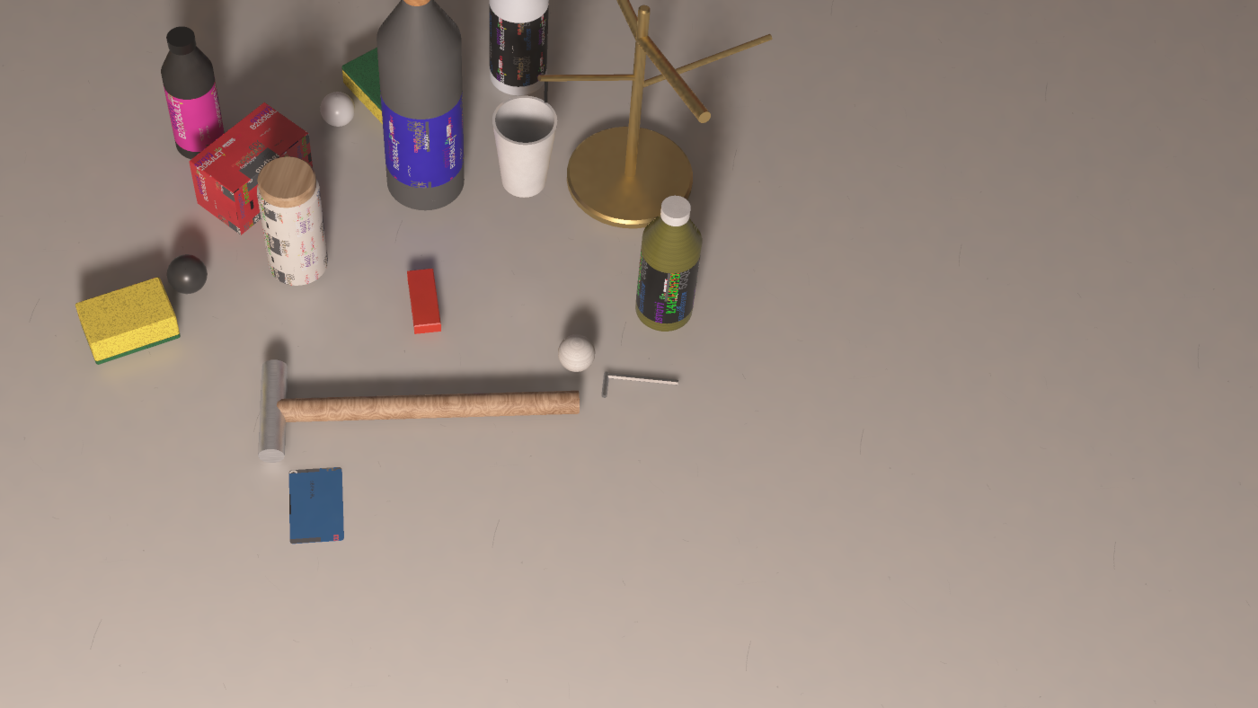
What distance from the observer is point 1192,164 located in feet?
7.615

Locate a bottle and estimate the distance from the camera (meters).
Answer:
(190, 93), 2.150 meters

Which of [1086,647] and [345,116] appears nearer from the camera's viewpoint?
[1086,647]

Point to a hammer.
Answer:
(388, 407)

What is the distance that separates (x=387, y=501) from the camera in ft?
6.574

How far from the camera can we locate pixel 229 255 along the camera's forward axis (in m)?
2.168

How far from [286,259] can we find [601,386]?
36.4 cm

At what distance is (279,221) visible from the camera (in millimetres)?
2052

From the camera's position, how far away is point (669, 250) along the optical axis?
203.4cm

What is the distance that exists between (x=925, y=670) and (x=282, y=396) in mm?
713

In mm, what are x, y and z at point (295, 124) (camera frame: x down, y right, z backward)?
(-255, -371, -2182)

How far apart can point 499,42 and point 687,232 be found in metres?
0.388

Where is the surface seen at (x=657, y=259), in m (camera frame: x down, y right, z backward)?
(-0.098, 0.029, -2.043)

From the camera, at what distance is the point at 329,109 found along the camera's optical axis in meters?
2.252

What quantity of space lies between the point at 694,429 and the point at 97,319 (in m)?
0.638

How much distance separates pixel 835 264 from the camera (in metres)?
2.208

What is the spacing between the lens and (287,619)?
1.923 meters

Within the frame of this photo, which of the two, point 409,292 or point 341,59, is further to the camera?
point 341,59
